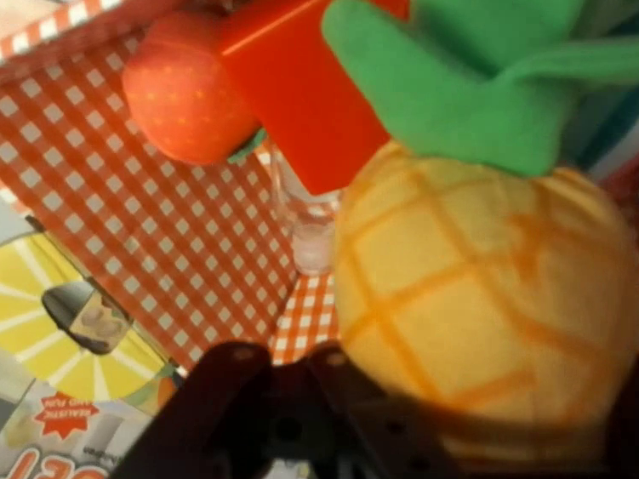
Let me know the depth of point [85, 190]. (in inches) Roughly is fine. 9 in
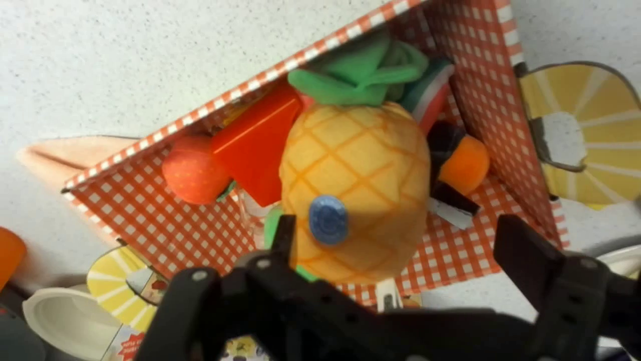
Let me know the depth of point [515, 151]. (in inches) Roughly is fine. 8 in
